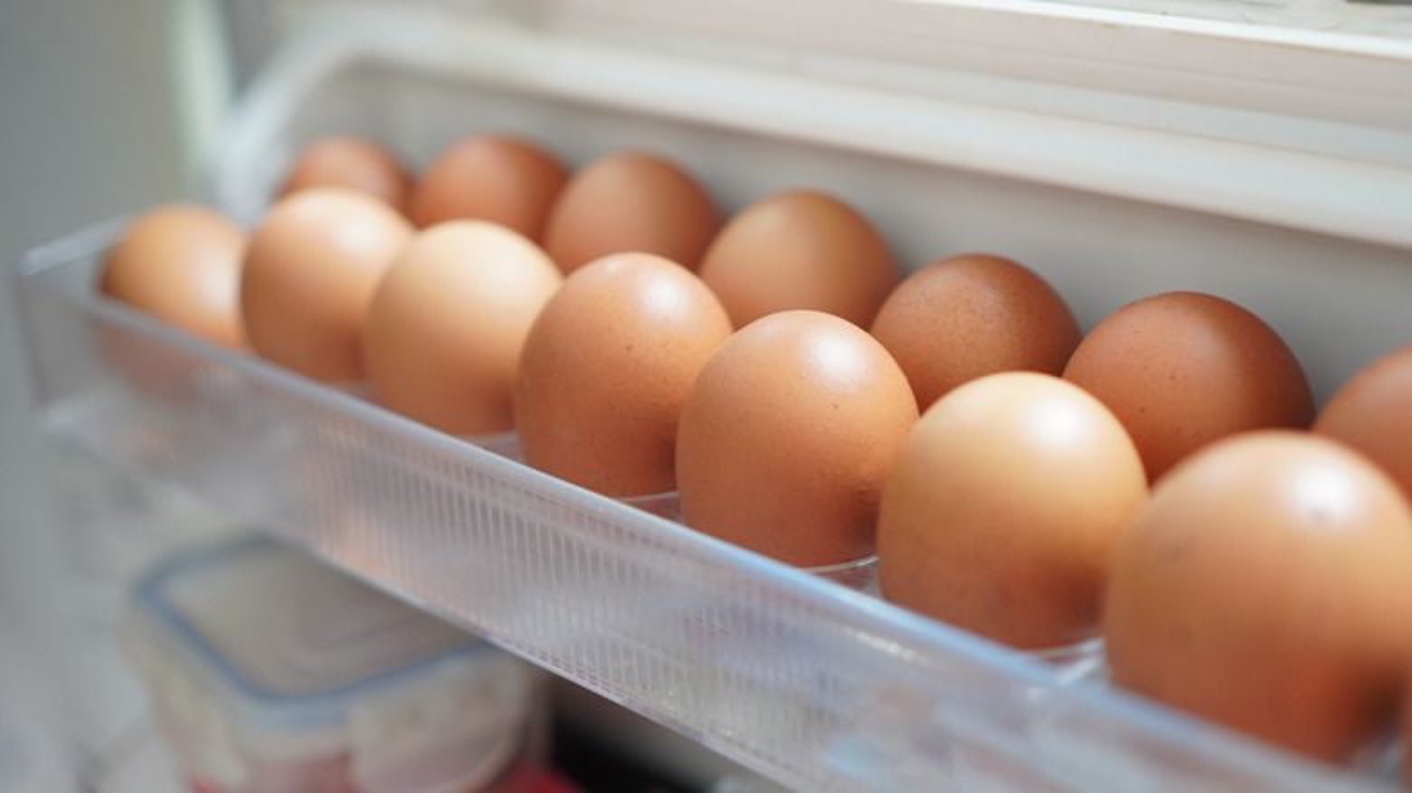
the brown egg at [1009, 509] width estimate	5 cm
sensor-to-container lid at [290, 629] distance	53 cm
distance from the container lid at [290, 629] to the brown egg at [1009, 509]	26 cm
